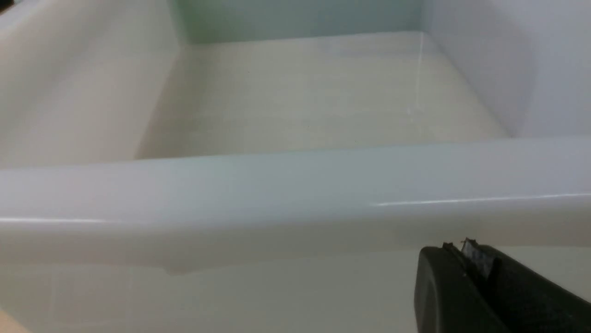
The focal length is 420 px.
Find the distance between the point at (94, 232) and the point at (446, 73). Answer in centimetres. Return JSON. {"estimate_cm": 45.0}
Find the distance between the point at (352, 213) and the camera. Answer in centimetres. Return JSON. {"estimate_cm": 12.5}
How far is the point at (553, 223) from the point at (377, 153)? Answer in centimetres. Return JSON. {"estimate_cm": 5.7}
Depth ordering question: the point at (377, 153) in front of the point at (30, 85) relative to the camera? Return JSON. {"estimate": true}
